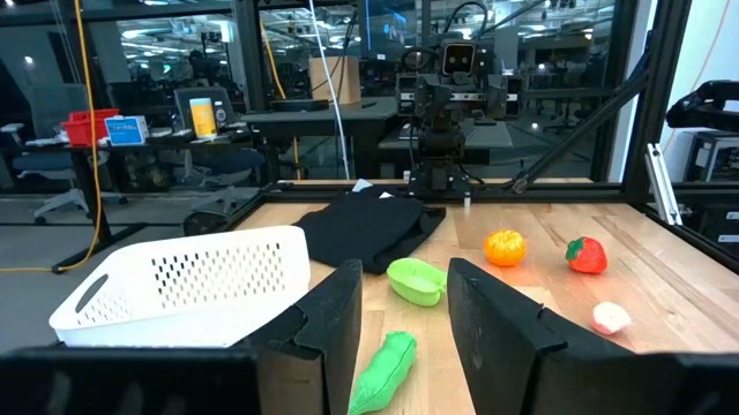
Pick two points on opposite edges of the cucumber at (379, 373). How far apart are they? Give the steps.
True size ~ 2.7 cm
Opposite edges: (368, 366), (398, 386)
Apparent size = sqrt((398 - 368)**2 + (386 - 366)**2) = 36 px
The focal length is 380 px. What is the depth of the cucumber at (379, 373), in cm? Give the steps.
Distance = focal length * true size / apparent size = 380 * 2.7 / 36 = 28.5 cm
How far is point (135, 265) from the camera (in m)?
0.390
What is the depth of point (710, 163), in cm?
286.1
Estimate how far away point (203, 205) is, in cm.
325.1
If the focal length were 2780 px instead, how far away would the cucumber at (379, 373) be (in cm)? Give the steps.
Distance = focal length * true size / apparent size = 2780 * 2.7 / 36 = 208.5 cm
